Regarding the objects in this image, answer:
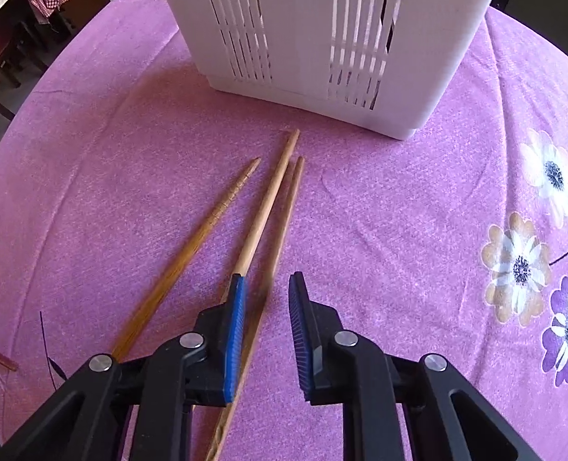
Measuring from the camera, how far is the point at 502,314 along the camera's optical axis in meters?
0.124

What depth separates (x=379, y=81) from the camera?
0.378 feet

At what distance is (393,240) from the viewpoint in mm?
139

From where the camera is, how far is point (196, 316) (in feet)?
0.444

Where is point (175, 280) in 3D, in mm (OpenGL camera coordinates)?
(-54, -26, -140)

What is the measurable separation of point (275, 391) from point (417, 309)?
0.077 m

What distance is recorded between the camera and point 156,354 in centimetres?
7.1

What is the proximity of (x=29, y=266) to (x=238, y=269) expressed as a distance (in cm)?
15.3

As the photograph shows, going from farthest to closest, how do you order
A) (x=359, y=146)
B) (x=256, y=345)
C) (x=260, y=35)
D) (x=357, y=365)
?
(x=359, y=146) > (x=256, y=345) > (x=260, y=35) > (x=357, y=365)

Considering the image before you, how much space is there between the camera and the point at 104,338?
13.3cm

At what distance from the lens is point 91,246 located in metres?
0.147

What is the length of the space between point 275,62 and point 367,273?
110mm

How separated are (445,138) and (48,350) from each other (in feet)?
0.916

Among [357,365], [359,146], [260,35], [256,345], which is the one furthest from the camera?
[359,146]

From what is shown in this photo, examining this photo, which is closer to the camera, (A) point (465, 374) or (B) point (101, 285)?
(A) point (465, 374)

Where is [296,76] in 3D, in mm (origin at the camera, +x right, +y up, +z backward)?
(7, 75, -132)

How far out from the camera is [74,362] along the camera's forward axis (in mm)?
130

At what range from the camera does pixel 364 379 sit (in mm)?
64

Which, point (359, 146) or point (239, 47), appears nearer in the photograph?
point (239, 47)

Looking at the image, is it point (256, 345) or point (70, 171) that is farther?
point (70, 171)

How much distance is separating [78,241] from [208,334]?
122 mm

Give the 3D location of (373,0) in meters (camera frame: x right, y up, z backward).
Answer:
(0.033, 0.077, -0.075)

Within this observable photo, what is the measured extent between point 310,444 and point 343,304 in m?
0.073
